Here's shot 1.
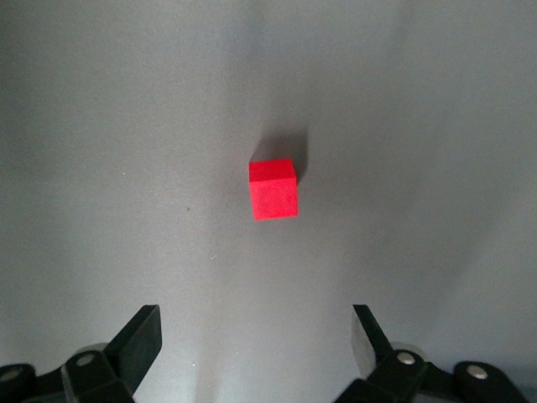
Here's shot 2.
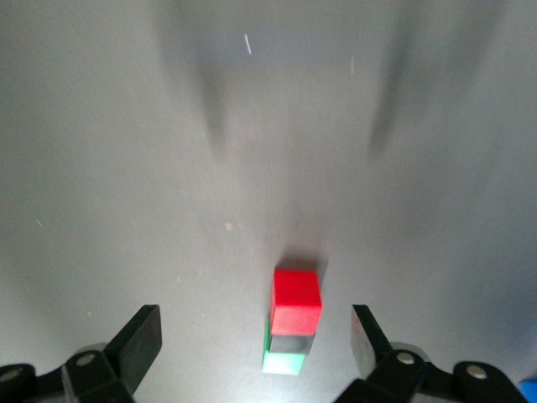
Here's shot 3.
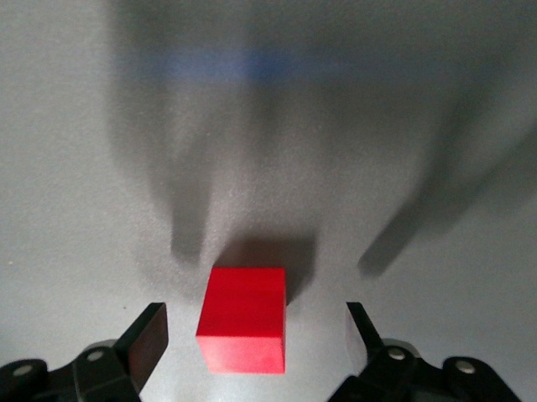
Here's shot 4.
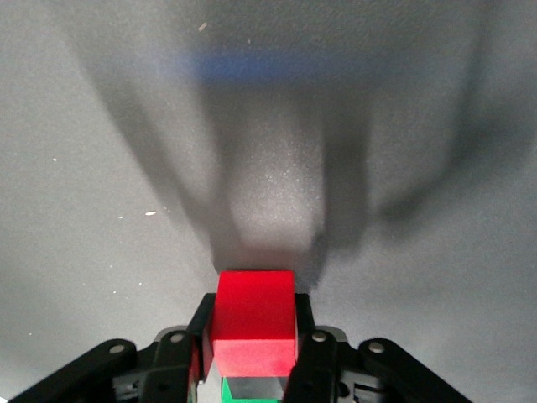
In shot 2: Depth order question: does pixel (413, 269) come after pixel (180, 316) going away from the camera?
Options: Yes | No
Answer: No
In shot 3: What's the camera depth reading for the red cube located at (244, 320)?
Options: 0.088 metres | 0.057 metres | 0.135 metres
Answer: 0.135 metres
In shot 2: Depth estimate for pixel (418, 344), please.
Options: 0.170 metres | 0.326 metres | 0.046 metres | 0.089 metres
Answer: 0.326 metres
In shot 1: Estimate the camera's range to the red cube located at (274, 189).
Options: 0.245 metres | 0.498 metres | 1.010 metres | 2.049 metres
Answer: 0.245 metres
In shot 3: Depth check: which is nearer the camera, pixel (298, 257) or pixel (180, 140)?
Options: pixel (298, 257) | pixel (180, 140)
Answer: pixel (180, 140)
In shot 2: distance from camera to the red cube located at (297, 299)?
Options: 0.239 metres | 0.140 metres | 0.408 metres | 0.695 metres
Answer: 0.239 metres
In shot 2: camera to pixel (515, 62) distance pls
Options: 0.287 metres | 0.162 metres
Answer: 0.162 metres
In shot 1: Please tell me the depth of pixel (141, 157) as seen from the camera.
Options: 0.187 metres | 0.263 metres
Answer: 0.263 metres
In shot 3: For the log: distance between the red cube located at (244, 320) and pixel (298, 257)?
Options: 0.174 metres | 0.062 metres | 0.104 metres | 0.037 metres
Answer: 0.037 metres
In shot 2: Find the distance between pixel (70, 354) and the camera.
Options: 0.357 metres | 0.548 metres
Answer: 0.357 metres
